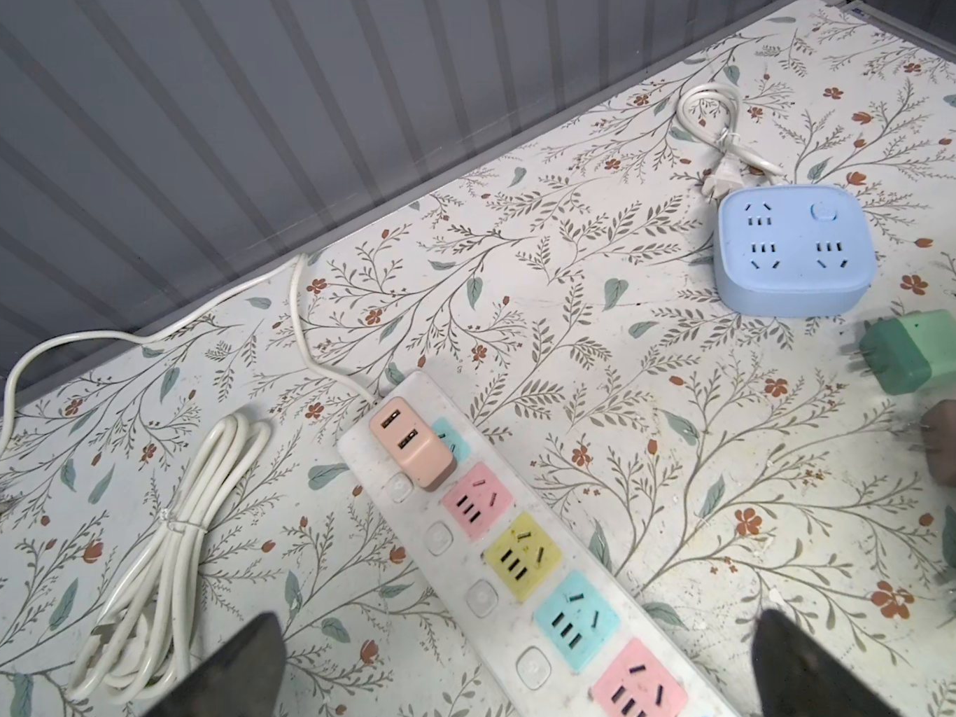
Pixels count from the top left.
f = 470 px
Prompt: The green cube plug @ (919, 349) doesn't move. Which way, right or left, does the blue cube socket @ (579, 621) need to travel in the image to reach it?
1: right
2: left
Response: 1

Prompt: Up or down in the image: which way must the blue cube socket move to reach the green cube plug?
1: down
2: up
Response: 2

